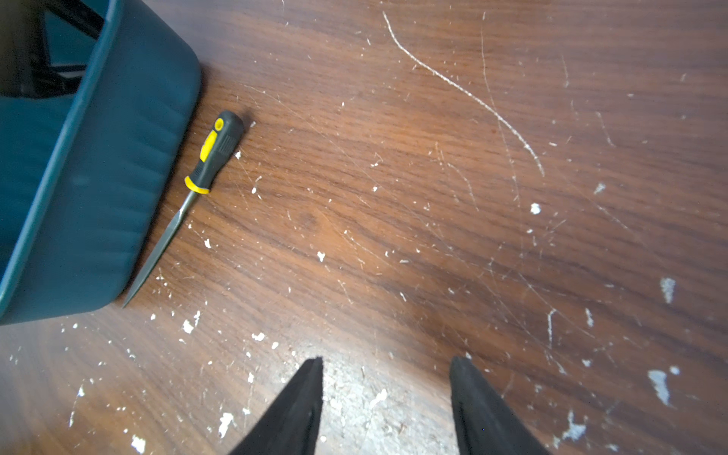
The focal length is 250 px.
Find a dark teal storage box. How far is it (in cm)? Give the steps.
Position in the image: (82, 220)
Edges: (100, 36), (100, 307)
Size in the image = 307 − 36 = 271 px
Real size ≈ 17.9 cm
Distance from the camera = focal length × real size ÷ size in the image = 250 × 17.9 ÷ 271 = 16.5 cm
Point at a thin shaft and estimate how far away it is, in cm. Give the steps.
Position in the image: (173, 226)
Edges: (122, 307), (194, 191)
Size in the image = √((194 − 122)² + (307 − 191)²) = 137 px
Real size ≈ 11.3 cm
Distance from the camera = focal length × real size ÷ size in the image = 250 × 11.3 ÷ 137 = 20.6 cm
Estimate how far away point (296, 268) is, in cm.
17.0
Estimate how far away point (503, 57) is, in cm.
15.0
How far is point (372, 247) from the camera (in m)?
0.155
